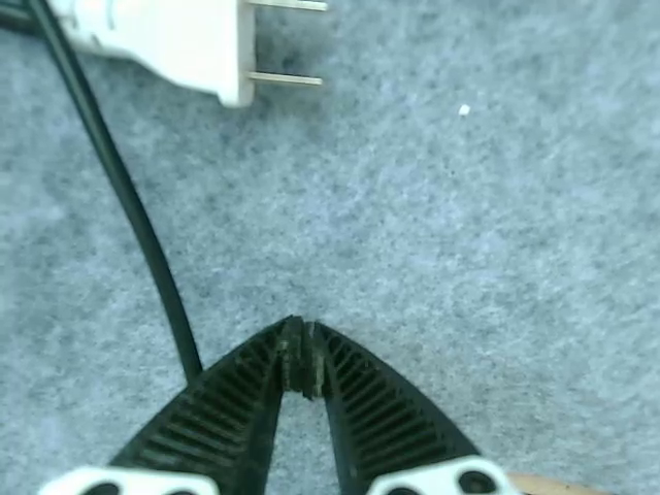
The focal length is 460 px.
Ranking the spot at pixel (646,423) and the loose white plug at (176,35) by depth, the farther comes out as the spot at pixel (646,423).
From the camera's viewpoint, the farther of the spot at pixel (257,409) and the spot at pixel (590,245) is the spot at pixel (590,245).
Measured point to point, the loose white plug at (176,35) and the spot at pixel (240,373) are 7 cm apart.
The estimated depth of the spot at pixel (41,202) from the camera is 11 cm.
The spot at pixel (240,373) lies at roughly 10 cm from the camera.
